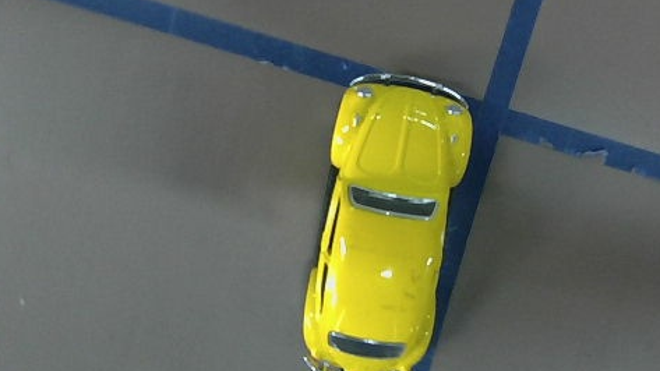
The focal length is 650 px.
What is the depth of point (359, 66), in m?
0.22
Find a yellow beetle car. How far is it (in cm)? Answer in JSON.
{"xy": [402, 137], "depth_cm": 19.2}
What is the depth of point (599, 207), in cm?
23.0
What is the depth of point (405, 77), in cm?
21.9
